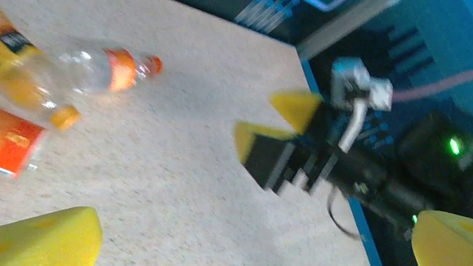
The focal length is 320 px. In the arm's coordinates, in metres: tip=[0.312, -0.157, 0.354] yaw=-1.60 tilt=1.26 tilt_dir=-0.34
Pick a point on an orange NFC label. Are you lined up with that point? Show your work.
Orange NFC label: at (15, 137)
Where the gripper would land, going straight down: below the picture
Offset right in the picture ≈ -0.061 m
Offset up in the picture ≈ 0.133 m
Picture right, in the arm's axes = (cos(yaw), sin(yaw)) = (cos(-1.60), sin(-1.60)) = (-0.029, -1.000)
Picture up, in the arm's axes = (-sin(yaw), cos(yaw)) = (1.000, -0.029)
Move = offset right × picture right + offset up × picture up = -0.061 × (-0.029, -1.000) + 0.133 × (1.000, -0.029) = (0.135, 0.057) m
Goal = tip + move = (0.312, -0.157) + (0.135, 0.057) = (0.447, -0.100) m
Length of the move = √(0.135² + 0.057²) = 0.147 m
Lined up (within 0.02 m)? 0.147 ≥ 0.02, so no
